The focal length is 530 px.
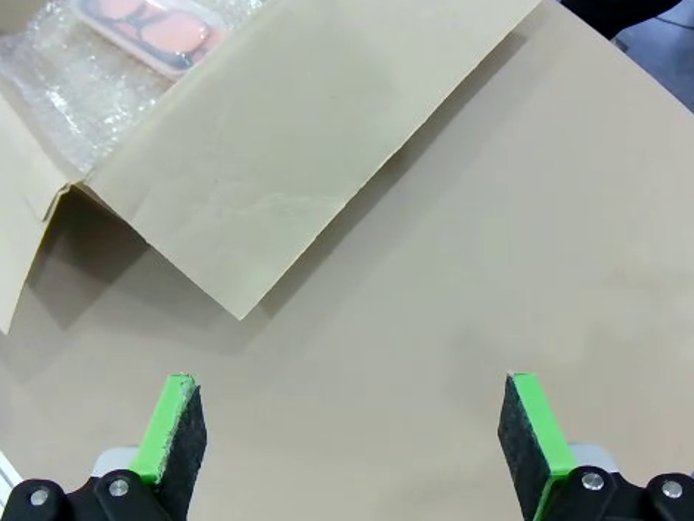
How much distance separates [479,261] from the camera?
36.7 cm

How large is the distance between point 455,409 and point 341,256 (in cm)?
13.2

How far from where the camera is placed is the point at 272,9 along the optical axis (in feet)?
0.99

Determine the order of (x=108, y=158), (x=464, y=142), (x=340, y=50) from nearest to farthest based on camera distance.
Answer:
(x=108, y=158) → (x=340, y=50) → (x=464, y=142)

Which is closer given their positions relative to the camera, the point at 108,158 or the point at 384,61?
the point at 108,158

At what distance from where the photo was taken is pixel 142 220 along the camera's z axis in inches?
11.79

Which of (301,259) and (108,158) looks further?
(301,259)

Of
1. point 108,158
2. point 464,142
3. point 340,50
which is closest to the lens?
point 108,158

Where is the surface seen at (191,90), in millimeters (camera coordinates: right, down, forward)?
(-93, -99, 295)

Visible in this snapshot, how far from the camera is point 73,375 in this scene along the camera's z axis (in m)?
0.36

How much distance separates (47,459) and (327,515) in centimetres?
21.7

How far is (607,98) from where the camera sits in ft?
1.28

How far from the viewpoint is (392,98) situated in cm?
34.3

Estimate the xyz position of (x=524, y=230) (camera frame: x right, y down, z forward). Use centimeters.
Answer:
(12.8, -2.1, 37.1)

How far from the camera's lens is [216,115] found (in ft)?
1.00

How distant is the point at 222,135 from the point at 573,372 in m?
0.28

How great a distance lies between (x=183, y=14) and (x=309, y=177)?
207 millimetres

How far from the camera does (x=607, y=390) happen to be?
346 millimetres

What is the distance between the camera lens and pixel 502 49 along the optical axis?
401mm

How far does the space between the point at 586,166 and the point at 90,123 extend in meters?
0.40

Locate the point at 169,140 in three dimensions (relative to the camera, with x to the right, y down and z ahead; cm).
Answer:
(-10.5, -6.9, 29.7)

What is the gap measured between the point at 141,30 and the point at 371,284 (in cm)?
29.1

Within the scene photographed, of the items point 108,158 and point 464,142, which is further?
point 464,142
